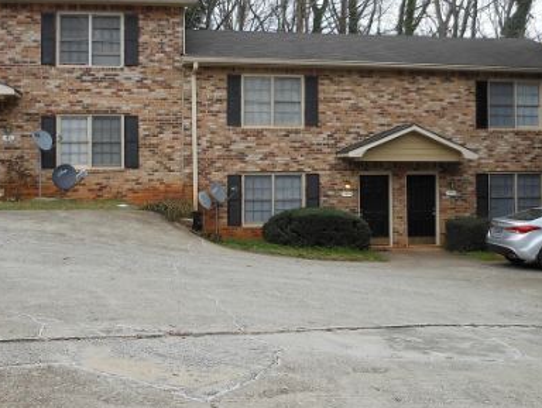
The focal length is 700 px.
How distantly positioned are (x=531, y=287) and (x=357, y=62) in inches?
363

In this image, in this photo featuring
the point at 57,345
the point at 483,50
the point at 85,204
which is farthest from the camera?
the point at 483,50

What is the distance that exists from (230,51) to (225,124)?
211 cm

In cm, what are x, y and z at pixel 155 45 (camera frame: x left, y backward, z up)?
(316, -1888, 435)

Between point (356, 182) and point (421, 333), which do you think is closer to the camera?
point (421, 333)

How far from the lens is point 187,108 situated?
62.1 feet

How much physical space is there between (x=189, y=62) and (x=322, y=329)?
12.7 m

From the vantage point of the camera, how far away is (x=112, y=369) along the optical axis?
5627mm

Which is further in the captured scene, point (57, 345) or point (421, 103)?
point (421, 103)

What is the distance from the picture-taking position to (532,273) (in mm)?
14604

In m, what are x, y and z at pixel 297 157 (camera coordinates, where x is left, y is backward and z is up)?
(-0.73, -19.45, 1.31)

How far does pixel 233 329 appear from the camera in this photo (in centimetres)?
720

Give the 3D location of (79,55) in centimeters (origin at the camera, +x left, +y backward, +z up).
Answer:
(520, -1872, 404)

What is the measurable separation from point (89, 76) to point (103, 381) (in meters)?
14.6

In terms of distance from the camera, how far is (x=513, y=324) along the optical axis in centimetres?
797

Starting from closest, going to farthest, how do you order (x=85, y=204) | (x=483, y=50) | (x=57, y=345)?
(x=57, y=345) < (x=85, y=204) < (x=483, y=50)

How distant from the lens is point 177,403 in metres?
4.95

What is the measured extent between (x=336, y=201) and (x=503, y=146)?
5.43 metres

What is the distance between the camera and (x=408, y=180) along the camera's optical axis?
20183 millimetres

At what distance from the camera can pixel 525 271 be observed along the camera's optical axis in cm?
1482

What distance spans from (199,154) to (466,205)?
7899mm

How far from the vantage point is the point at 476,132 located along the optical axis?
20555 mm

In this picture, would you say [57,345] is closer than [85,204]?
Yes
